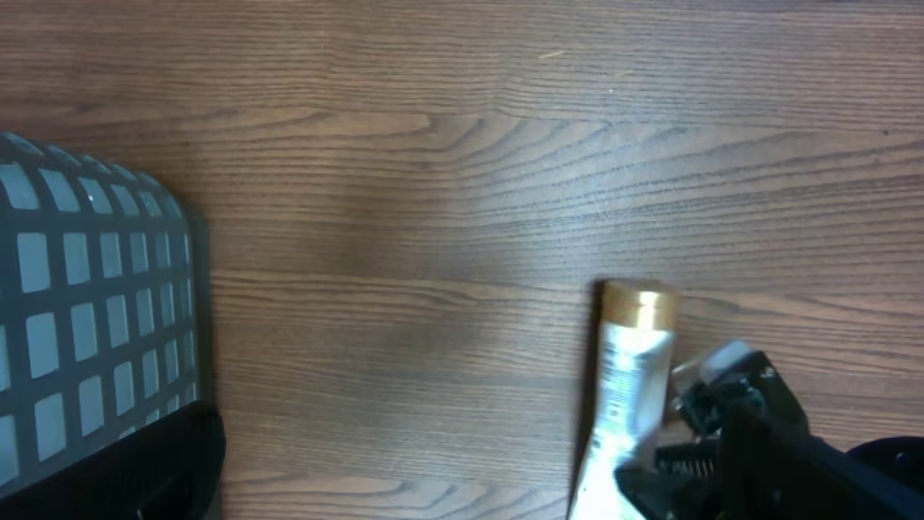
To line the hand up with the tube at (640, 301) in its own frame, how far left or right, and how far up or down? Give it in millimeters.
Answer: right by 117, down by 88
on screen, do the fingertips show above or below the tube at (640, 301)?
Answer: below
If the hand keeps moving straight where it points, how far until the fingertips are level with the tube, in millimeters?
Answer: 197
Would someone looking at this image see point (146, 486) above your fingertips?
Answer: no
